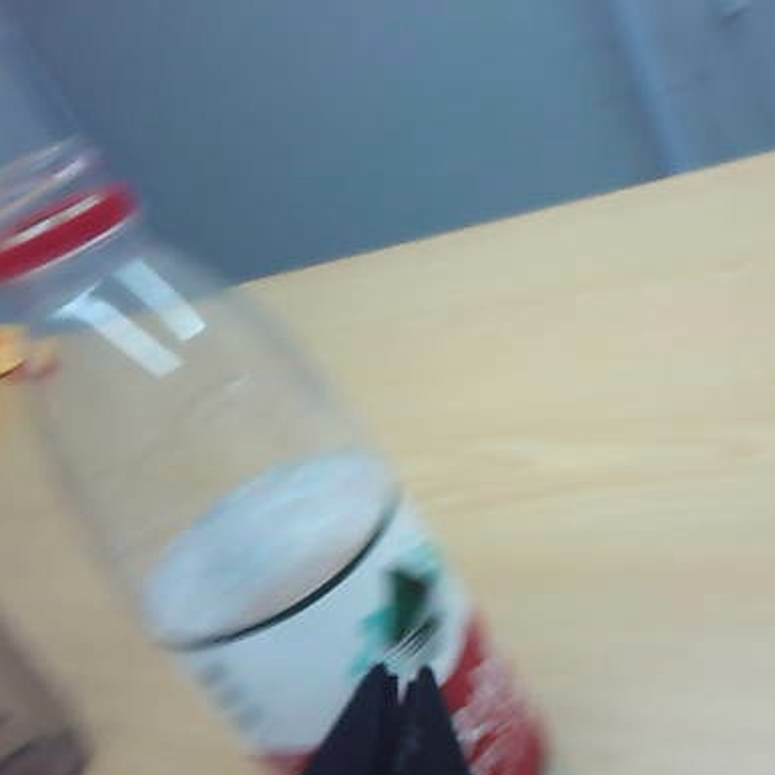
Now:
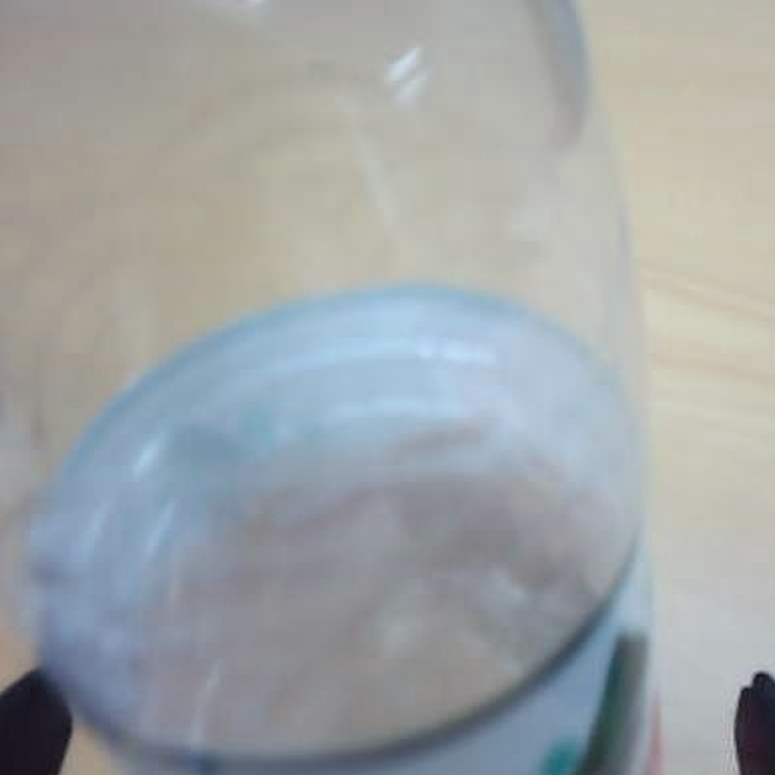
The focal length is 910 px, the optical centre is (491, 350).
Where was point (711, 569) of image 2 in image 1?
[606, 614]
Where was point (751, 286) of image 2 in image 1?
[628, 419]
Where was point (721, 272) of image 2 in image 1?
[607, 415]
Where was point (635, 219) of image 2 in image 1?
[547, 396]
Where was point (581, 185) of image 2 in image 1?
[508, 383]
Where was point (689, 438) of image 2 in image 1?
[589, 535]
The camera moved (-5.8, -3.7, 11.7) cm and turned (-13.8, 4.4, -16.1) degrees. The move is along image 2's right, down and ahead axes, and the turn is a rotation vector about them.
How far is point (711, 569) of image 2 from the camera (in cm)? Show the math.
In image 1: (606, 614)
Lens distortion: small
With the camera's turn undone = (606, 614) rotated by (13.8, -4.4, 16.1) degrees = (489, 401)
Disparity in x = 489 - 711 = -222 px
Pixels from centre = 489 - 491 = -2 px
Depth = (focal length × move right - pixels from centre × move ahead) / disparity = (910 × (-5.8) - (-2) × 11.7) / (-222) = (-5278 - (-23.4)) / (-222) = -5254.6 / (-222) = 23.7 cm
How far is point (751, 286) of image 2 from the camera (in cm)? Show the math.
In image 1: (628, 419)
Lens distortion: small
With the camera's turn undone = (628, 419) rotated by (13.8, -4.4, 16.1) degrees = (565, 227)
Disparity in x = 565 - 751 = -186 px
Pixels from centre = 565 - 491 = 74 px
Depth = (focal length × move right - pixels from centre × move ahead) / disparity = (910 × (-5.8) - 74 × 11.7) / (-186) = (-5278 - 865.8) / (-186) = -6143.8 / (-186) = 33.0 cm
